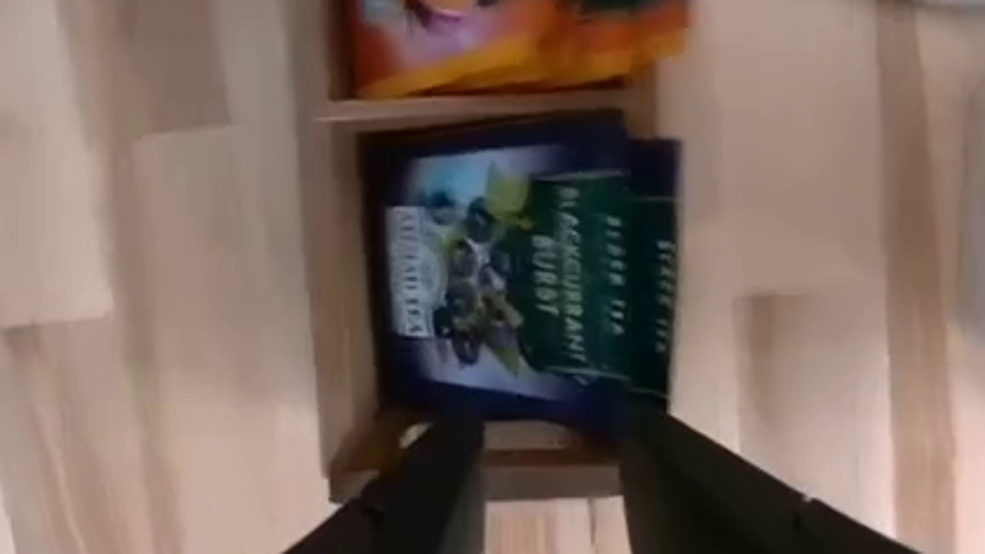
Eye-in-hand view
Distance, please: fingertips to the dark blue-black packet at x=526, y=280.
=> It's 64 mm.
